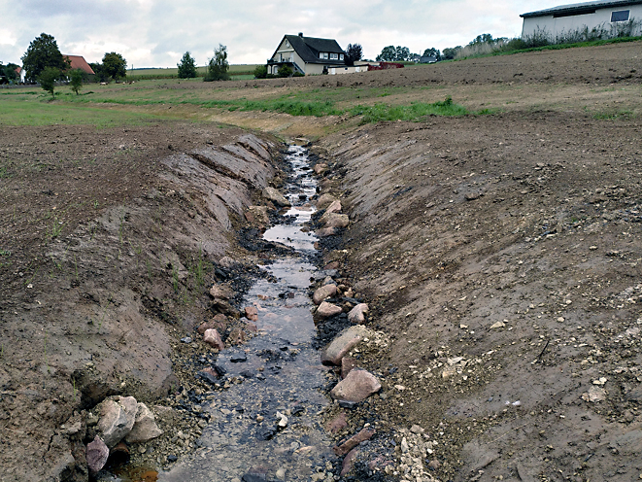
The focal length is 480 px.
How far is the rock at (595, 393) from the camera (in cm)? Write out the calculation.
Edge pixels: (581, 396), (605, 395)
Actual size ≈ 21.6 cm
Size in pixels = √((605 − 581)² + (396 − 395)²) = 24 px
Depth = focal length × actual size / size in pixels = 480 × 21.6 / 24 = 432.0 cm
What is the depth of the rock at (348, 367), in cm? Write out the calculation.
Edge pixels: (346, 355), (344, 378)
Actual size ≈ 31.5 cm
Size in pixels = √((346 − 344)² + (378 − 355)²) = 23 px
Depth = focal length × actual size / size in pixels = 480 × 31.5 / 23 = 657.4 cm
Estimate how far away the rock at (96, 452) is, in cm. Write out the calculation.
Edge pixels: (97, 435), (97, 472)
Actual size ≈ 37.9 cm
Size in pixels = 472 − 435 = 37 px
Depth = focal length × actual size / size in pixels = 480 × 37.9 / 37 = 491.7 cm
